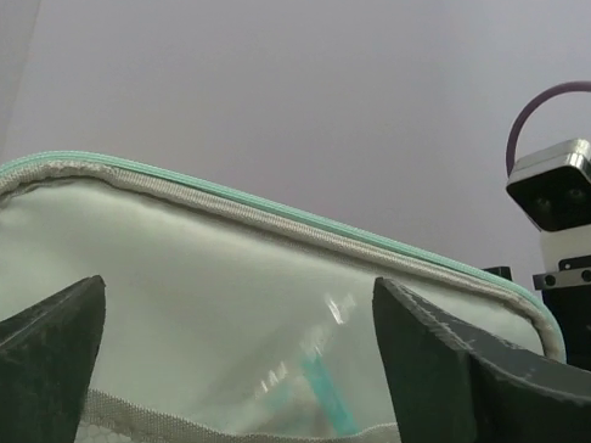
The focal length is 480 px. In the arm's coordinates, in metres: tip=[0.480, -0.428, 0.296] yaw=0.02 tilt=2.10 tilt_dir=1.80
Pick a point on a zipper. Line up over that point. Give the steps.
Zipper: pixel (448, 265)
Where the gripper would land: (184, 424)
Gap right in the picture ≈ 0.086 m
Gap up in the picture ≈ 0.050 m
Picture right, in the arm's axes = (cos(yaw), sin(yaw)) = (cos(0.02), sin(0.02)) = (1.000, 0.020)
Picture up, in the arm's axes = (-sin(yaw), cos(yaw)) = (-0.020, 1.000)
Move = gap right × picture right + gap up × picture up = 0.086 × (1.000, 0.020) + 0.050 × (-0.020, 1.000) = (0.085, 0.052) m
Target = tip + move = (0.480, -0.428) + (0.085, 0.052) = (0.565, -0.376) m
Distance to move = √(0.085² + 0.052²) = 0.100 m
Lined up already (within 0.02 m)? 0.100 ≥ 0.02, so no
